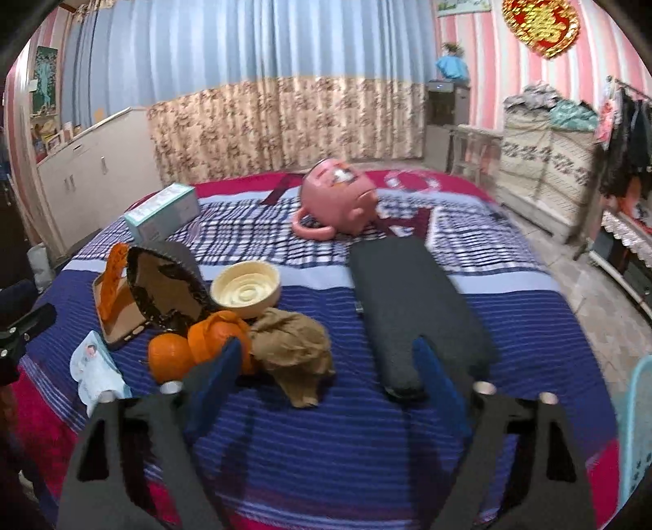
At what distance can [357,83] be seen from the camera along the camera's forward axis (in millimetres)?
1972

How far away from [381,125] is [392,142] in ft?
0.78

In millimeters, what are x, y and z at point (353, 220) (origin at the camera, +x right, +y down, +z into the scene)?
(28, -49, 257)

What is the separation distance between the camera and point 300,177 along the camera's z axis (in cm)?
38.8

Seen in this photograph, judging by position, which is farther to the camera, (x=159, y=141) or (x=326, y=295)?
(x=159, y=141)

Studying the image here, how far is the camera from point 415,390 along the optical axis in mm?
126

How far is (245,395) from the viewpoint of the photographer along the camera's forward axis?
0.450 feet

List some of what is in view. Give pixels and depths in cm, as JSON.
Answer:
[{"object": "dark flat case", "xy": [408, 310], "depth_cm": 17.0}, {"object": "striped bed", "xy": [326, 440], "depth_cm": 11.4}, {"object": "cream bowl", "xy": [247, 288], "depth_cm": 20.6}]

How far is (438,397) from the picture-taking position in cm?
7.8

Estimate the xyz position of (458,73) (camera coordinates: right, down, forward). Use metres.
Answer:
(1.326, -1.948, 1.689)

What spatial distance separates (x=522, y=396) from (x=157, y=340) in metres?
0.25

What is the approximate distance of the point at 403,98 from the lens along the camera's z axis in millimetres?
2138

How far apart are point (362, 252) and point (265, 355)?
0.14 metres

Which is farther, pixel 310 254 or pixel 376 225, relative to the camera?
pixel 376 225

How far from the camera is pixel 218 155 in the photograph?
1.95m

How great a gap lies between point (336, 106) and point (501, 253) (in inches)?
95.27

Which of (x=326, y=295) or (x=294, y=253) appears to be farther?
(x=294, y=253)

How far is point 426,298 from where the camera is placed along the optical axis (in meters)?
0.18
